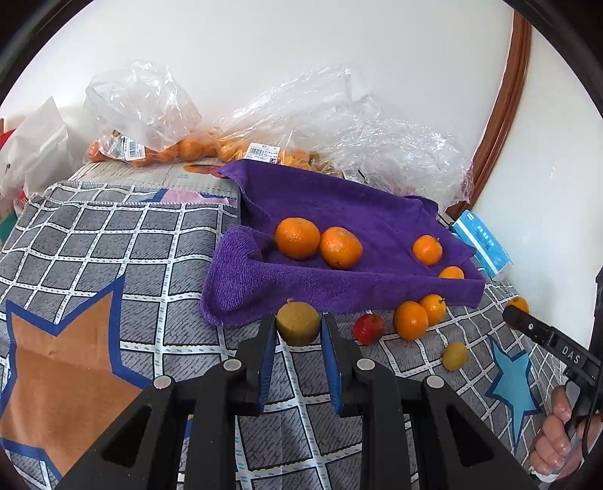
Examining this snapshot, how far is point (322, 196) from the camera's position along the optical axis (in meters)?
0.33

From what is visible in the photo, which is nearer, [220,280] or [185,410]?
[185,410]

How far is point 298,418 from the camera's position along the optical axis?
0.11m

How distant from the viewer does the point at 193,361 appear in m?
0.12

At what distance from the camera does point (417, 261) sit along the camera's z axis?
10.95 inches

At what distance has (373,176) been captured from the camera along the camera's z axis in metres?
0.37

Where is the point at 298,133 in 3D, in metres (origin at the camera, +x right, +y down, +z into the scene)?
(0.002, -0.222, 0.356)

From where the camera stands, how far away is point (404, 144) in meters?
0.34

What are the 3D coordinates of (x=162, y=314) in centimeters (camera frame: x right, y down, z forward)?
(-8.9, 3.5, 13.1)

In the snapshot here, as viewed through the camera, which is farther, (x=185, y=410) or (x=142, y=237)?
(x=142, y=237)

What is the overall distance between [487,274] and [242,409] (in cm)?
48.2

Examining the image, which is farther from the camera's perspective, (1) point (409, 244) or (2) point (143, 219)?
(1) point (409, 244)

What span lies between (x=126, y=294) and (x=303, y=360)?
0.13m

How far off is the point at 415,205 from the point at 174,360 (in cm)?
42.4

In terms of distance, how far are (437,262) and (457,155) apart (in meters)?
0.23

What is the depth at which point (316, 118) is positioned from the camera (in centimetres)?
36.0

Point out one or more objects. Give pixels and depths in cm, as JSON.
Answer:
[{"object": "small red fruit", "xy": [368, 329], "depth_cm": 16.2}, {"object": "grey checked blanket", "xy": [112, 245], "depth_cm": 15.7}, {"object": "purple towel", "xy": [339, 203], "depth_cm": 33.7}, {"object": "small yellow fruit", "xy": [455, 355], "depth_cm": 16.0}, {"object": "yellow-green fruit", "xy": [297, 323], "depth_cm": 11.0}]

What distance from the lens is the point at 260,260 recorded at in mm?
158
